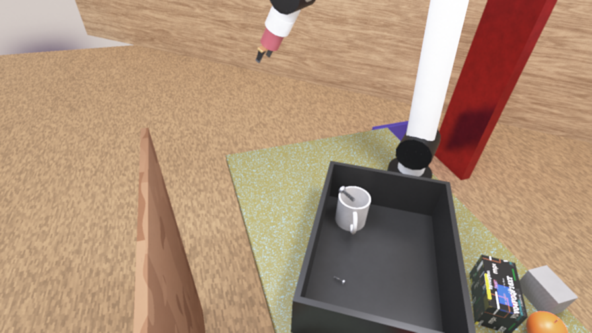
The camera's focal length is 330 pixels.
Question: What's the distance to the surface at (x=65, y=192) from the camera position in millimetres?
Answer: 2180 mm

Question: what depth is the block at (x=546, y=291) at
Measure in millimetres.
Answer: 663 mm

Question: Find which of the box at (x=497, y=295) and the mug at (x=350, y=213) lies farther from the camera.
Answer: The mug

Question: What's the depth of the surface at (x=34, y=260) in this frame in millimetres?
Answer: 1780 mm

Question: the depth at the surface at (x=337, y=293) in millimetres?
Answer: 702 mm

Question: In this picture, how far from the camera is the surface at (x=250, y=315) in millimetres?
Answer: 1590 mm

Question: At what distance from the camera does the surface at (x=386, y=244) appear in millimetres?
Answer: 805 mm

